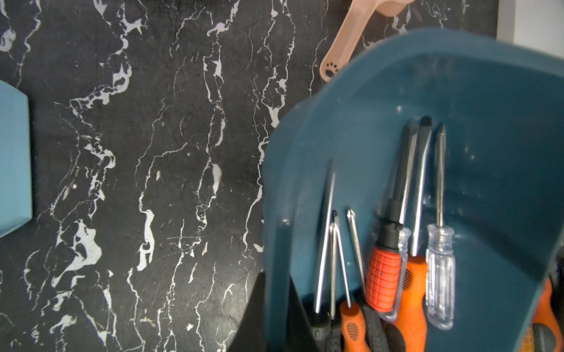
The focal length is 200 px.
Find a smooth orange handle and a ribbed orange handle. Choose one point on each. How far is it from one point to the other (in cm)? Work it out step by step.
Smooth orange handle: at (353, 329), depth ≈ 13.7 cm
Ribbed orange handle: at (382, 275), depth ≈ 13.6 cm
Difference in the image plane ≈ 4.1 cm
Depth difference = 13.7 − 13.6 = 0.1 cm
Distance = √(difference in the image plane² + depth difference²) = √(4.1² + 0.1²) = 4.1 cm
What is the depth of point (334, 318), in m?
0.140
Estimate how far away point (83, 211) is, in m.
0.181
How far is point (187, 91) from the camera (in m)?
0.194
